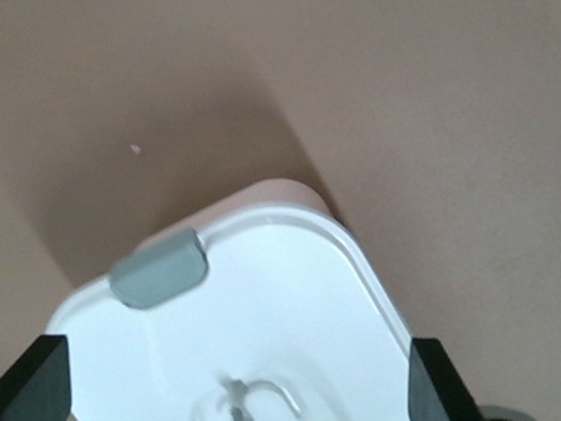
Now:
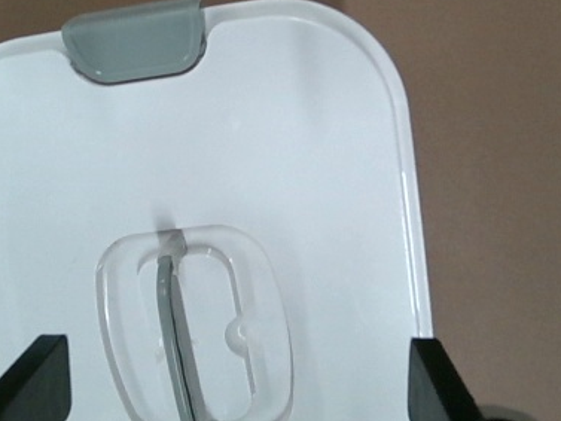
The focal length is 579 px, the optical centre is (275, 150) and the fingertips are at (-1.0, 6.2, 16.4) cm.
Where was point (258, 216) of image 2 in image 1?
[287, 354]
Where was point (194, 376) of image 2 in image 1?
out of view
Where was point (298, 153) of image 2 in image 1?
[298, 309]
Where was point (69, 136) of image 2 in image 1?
[139, 347]
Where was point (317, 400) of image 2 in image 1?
out of view
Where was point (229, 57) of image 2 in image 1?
[227, 264]
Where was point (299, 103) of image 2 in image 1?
[286, 279]
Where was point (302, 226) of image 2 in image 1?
[320, 351]
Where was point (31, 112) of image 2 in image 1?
[109, 341]
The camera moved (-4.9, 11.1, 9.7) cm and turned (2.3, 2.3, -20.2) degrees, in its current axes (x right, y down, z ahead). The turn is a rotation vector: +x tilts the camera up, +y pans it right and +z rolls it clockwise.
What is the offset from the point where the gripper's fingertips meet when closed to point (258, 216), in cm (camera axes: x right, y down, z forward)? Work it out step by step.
Match in image 1: (287, 354)
Lens distortion: small
Corrected for the turn = (287, 354) rotated by (-2.3, -2.3, 20.2) degrees = (188, 368)
Disparity in y = 368 − 216 = 152 px
Pixels from centre = 368 − 150 = 218 px
Depth = (focal length × move down − pixels from centre × move ahead) / disparity = (579 × 11.1 − 218 × 9.7) / 152 = (6426.9 − 2114.6) / 152 = 4312.3 / 152 = 28.4 cm
Right of the camera = (x − centre x) × depth / focal length = (258 − 275) × 28.4 / 579 = -0.8 cm
Down from the camera = (y − centre y) × depth / focal length = (216 − 150) × 28.4 / 579 = 3.2 cm
From the fingertips = (right, down, depth) − fingertips = (-0.8, 3.2, 28.4) − (-1.0, 6.2, 16.4) = (0.2, -3.0, 12.0) cm
Between the fingers? no
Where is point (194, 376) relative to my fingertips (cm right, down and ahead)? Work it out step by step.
Match in image 1: out of view, so can't triangulate
Depth by eye ≈ 30.0 cm
Right of the camera = (x − centre x) × depth / focal length = (194 − 275) × 30.0 / 579 = -4.2 cm
Down from the camera = (y − centre y) × depth / focal length = (376 − 150) × 30.0 / 579 = 11.7 cm
From the fingertips = (right, down, depth) − fingertips = (-4.2, 11.7, 30.0) − (-1.0, 6.2, 16.4) = (-3.2, 5.5, 13.6) cm
Between the fingers? no
